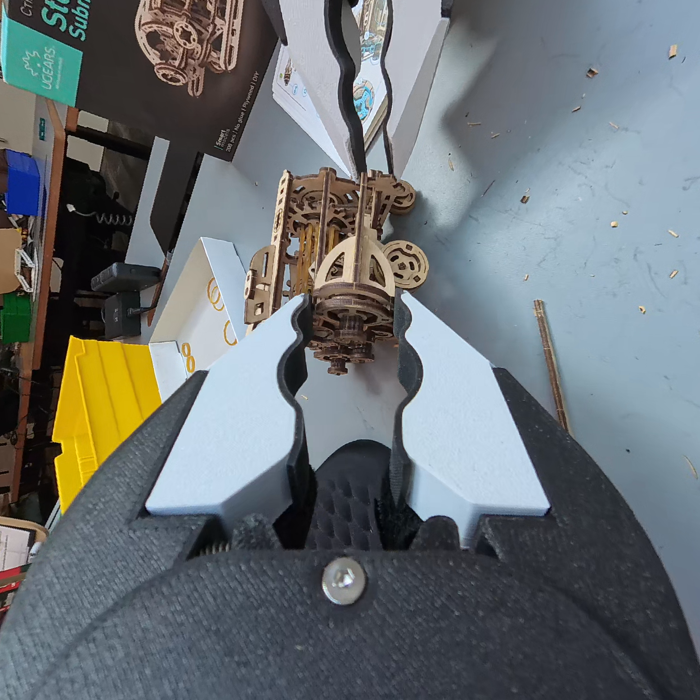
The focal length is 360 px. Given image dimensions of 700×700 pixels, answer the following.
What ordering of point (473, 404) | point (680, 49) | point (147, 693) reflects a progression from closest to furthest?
point (147, 693) < point (473, 404) < point (680, 49)

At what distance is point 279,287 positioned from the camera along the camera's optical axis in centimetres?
17.2

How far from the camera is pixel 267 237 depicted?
32.6 cm

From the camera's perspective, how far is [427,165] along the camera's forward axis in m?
0.209

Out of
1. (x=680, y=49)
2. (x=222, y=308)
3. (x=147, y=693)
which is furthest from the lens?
(x=222, y=308)

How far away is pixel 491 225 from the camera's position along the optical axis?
0.603 ft

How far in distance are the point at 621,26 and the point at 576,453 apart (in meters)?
0.183

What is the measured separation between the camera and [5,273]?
1739 millimetres

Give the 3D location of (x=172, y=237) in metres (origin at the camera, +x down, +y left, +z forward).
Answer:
(-0.153, 0.239, 0.484)

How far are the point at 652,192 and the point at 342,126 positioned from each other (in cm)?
13.1

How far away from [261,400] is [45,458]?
10.732 ft

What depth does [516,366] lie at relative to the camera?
0.587 feet

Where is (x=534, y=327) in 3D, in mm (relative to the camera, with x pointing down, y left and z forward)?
(-11, -89, 172)

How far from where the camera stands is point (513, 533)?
61mm

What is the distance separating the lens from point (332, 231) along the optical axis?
0.178 meters

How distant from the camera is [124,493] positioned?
0.068m

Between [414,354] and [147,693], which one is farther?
[414,354]

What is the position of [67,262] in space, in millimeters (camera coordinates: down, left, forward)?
(-409, 1308, 1686)

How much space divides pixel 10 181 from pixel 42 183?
150 mm

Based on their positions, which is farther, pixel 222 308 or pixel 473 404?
pixel 222 308

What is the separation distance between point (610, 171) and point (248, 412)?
17.3 cm

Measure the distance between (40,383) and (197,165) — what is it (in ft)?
7.037
